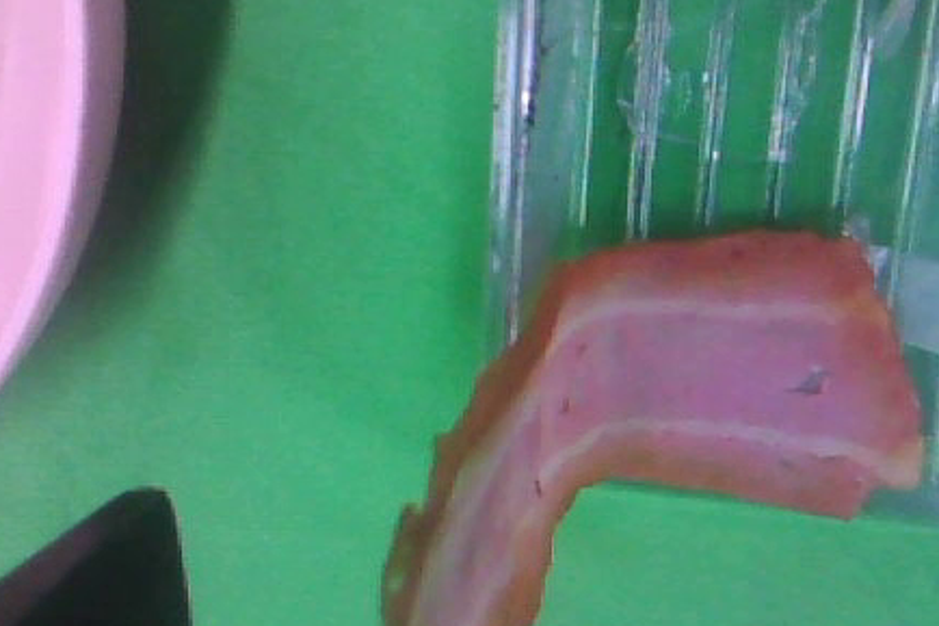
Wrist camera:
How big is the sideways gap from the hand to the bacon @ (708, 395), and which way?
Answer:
2.7 centimetres right to line up with the bacon @ (708, 395).
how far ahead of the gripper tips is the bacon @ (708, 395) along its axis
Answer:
Approximately 6.2 centimetres.
